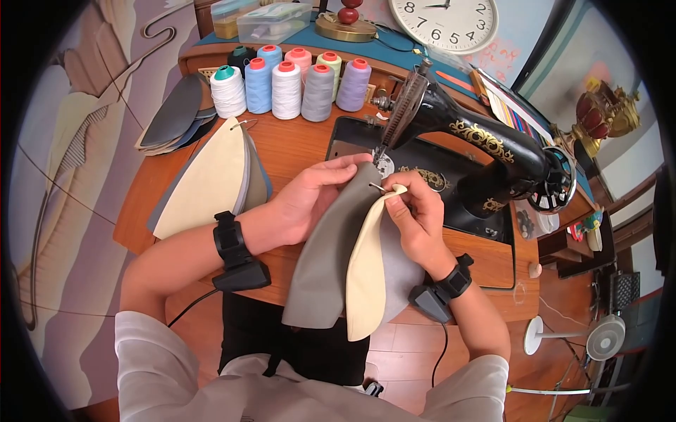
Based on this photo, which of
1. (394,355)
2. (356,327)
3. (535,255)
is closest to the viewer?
(356,327)

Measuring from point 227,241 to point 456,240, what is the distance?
353 mm

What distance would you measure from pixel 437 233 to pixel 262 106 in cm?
35.4

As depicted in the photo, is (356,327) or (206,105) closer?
(356,327)

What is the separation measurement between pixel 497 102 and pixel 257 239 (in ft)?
1.841

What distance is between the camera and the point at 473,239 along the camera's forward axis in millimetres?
350

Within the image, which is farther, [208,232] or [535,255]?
[535,255]

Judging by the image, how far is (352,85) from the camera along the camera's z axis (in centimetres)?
33.4

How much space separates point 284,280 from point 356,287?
0.094m

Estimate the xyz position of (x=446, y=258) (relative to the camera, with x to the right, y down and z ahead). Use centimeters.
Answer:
(13.5, 4.8, 25.0)

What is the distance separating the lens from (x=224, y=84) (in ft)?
0.874

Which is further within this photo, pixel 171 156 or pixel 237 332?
pixel 237 332

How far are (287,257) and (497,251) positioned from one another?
1.317ft

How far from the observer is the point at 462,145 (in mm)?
418

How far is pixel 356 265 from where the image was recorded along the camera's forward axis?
0.828 ft

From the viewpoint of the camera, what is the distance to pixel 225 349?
0.439m

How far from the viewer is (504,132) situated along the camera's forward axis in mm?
212

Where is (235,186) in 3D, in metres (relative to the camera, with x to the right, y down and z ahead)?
(-0.145, -0.048, 0.271)

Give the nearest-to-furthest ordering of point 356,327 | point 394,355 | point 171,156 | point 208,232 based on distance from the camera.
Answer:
point 208,232 < point 356,327 < point 171,156 < point 394,355

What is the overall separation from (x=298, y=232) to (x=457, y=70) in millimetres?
568

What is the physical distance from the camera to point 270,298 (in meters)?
0.259

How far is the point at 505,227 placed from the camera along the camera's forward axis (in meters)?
0.400

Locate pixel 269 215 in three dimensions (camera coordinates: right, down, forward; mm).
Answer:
(-77, -6, 228)
